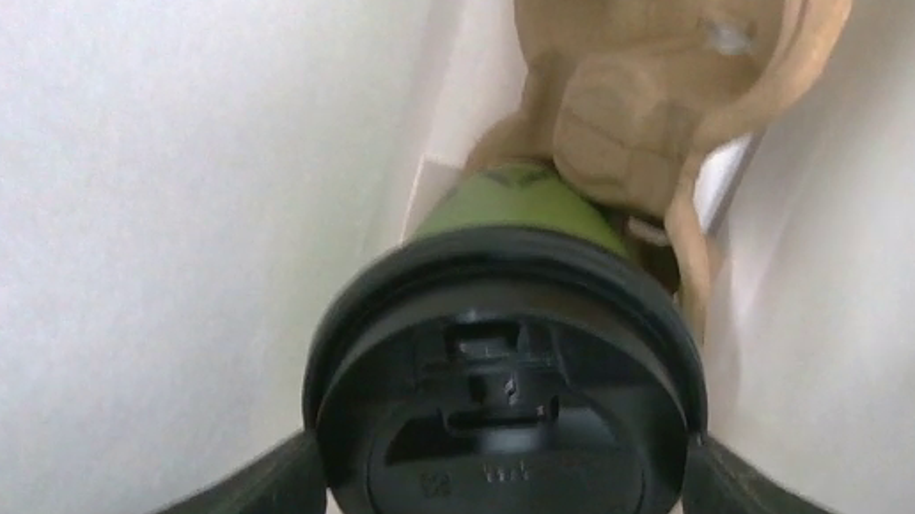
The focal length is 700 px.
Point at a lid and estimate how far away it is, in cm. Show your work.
Location: (504, 383)
Edges: (305, 406), (703, 406)
Apparent span = 703 - 305 = 398 px
Actual span: about 8.0 cm
Depth = focal length * actual span / apparent span = 700 * 8.0 / 398 = 14.1 cm
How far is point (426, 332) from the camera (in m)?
0.127
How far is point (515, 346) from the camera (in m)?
0.130
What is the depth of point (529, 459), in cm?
13.9
